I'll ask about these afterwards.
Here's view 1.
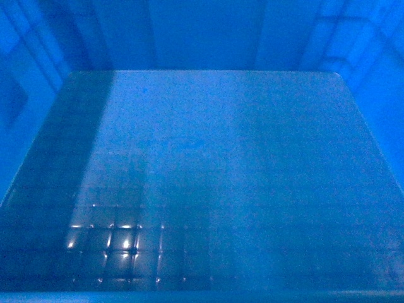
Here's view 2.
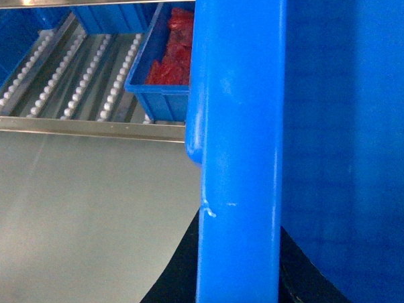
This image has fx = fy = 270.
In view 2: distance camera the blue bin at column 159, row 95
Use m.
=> About 0.785 m
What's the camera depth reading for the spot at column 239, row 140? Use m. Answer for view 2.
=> About 0.062 m
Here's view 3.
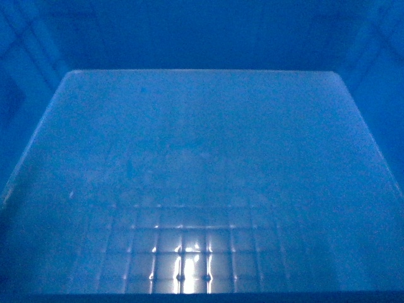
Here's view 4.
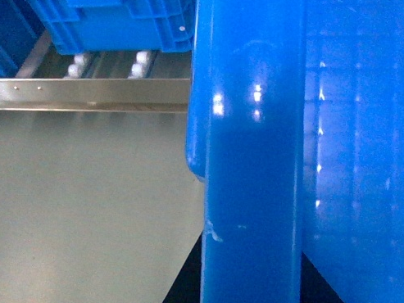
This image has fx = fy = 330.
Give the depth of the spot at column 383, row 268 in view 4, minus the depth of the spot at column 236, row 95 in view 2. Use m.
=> 0.126 m
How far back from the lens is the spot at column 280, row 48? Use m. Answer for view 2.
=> About 0.063 m
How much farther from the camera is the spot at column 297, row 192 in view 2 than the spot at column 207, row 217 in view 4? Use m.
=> 0.141 m
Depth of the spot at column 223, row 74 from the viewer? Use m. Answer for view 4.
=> About 0.065 m
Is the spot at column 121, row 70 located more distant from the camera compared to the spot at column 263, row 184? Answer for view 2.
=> Yes
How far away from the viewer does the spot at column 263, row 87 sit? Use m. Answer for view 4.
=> About 0.064 m
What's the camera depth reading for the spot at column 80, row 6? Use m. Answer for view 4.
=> About 0.623 m
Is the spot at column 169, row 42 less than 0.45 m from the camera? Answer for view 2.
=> No
